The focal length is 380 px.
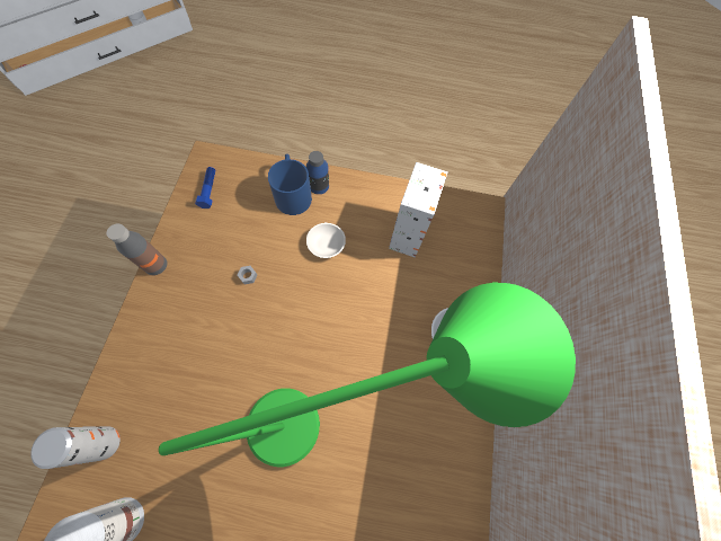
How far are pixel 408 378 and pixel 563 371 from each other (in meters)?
0.131

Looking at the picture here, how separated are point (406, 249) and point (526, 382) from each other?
1.656ft

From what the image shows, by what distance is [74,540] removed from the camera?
1.557 ft

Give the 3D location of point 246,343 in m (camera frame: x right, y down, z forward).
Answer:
(-0.220, 0.140, 0.724)

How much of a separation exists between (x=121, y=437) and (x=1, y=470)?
92.7cm

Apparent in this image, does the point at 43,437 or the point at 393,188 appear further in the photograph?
the point at 393,188

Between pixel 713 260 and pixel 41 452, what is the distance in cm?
218.5

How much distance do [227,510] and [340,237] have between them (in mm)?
530

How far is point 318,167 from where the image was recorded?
778 millimetres

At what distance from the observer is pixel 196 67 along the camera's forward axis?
1829 millimetres

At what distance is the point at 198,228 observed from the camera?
2.658 ft

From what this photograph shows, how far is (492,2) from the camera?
6.914ft

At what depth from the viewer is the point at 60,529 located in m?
0.481

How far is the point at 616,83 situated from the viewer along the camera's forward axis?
501mm

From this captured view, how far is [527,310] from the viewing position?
32.5cm

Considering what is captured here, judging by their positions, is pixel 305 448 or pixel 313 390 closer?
pixel 305 448

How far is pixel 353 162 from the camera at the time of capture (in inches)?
65.32

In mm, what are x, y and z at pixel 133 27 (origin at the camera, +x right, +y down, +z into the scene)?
(-1048, -1121, 1738)

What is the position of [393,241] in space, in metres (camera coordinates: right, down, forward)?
(0.068, -0.059, 0.775)

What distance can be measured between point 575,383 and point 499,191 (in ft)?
4.307

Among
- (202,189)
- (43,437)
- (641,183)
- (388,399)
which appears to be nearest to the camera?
(641,183)

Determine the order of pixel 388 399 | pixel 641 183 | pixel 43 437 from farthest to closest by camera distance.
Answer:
pixel 388 399 > pixel 43 437 > pixel 641 183

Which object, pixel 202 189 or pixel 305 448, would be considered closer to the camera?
pixel 305 448
